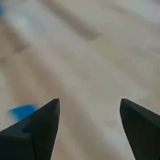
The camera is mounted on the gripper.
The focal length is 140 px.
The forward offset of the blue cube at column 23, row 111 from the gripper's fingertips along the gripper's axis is 10.4 centimeters.
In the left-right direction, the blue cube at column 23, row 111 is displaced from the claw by 9.8 centimeters left.
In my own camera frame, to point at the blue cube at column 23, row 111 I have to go down.
